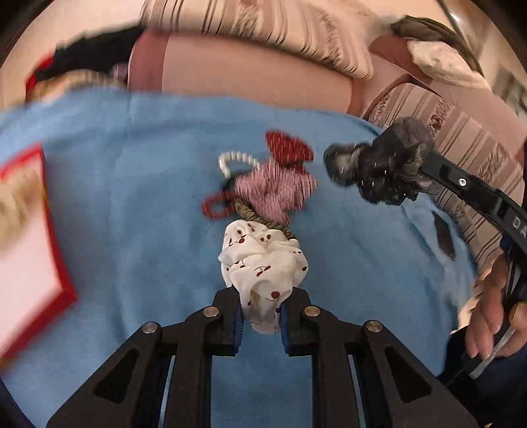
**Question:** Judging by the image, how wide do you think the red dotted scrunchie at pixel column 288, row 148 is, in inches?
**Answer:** 2.5 inches.

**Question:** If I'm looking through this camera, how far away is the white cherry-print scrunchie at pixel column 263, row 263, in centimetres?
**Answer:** 9.1 centimetres.

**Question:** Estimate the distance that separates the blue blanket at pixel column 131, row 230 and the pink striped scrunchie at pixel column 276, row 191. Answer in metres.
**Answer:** 0.157 metres.

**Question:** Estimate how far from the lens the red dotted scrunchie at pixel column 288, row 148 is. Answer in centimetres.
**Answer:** 24.5 centimetres.

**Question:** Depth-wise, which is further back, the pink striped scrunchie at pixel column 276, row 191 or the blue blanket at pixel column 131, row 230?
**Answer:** The pink striped scrunchie.

